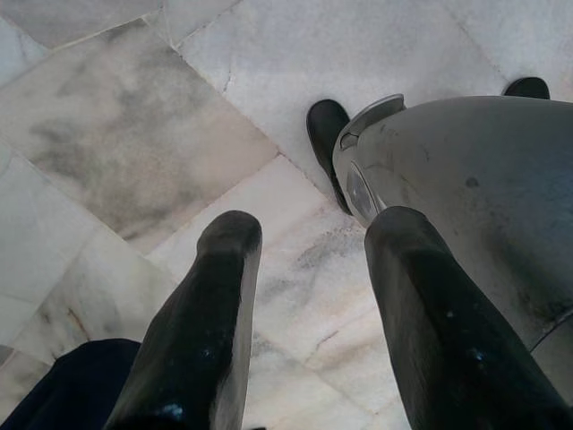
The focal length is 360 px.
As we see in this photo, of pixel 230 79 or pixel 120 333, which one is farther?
pixel 120 333

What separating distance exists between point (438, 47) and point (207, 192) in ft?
1.355

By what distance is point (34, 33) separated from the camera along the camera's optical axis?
520mm

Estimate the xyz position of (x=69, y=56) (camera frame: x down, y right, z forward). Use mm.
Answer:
(-242, -325, 530)

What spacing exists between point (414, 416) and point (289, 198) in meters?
0.528

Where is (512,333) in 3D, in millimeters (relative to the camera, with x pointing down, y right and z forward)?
(20, 38, 62)

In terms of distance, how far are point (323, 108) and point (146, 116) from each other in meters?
0.274

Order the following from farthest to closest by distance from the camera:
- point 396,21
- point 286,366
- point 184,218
point 286,366, point 184,218, point 396,21

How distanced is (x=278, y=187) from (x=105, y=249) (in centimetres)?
32.4

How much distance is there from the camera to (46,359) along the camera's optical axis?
2.315ft

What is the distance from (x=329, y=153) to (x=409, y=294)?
486 mm

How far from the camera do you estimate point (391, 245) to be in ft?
0.278

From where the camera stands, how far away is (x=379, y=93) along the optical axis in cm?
54.1

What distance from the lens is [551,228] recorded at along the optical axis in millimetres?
91

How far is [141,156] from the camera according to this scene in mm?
576

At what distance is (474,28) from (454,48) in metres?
0.037

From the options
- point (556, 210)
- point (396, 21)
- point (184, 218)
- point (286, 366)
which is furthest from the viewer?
point (286, 366)

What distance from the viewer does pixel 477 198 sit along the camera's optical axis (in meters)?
0.109

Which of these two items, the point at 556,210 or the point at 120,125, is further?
the point at 120,125

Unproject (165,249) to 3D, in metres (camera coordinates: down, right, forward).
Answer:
(0.052, -0.213, 0.624)

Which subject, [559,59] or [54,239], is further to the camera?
[54,239]

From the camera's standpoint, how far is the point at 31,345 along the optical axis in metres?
0.701

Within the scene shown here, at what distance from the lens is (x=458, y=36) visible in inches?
20.28
